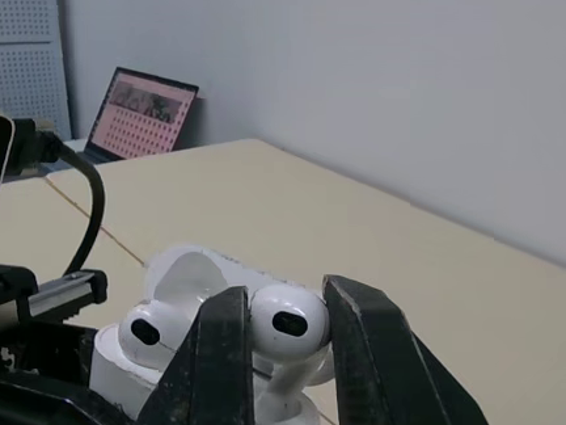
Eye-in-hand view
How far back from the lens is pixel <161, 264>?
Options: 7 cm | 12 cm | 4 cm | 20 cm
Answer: 12 cm
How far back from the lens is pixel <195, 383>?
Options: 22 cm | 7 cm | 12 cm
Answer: 7 cm
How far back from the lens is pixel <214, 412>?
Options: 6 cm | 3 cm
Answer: 6 cm
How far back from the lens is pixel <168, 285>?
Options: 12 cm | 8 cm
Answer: 12 cm
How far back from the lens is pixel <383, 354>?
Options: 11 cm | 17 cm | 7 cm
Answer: 7 cm
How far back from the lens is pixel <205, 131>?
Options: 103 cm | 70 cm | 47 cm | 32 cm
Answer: 103 cm
